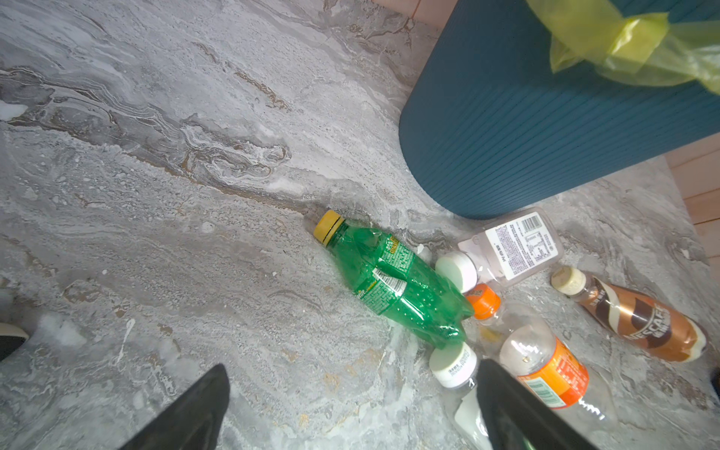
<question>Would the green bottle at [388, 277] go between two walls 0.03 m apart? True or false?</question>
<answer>false</answer>
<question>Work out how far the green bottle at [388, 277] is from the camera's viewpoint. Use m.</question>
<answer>0.215 m</answer>
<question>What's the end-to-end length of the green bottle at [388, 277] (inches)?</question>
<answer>6.2 in</answer>
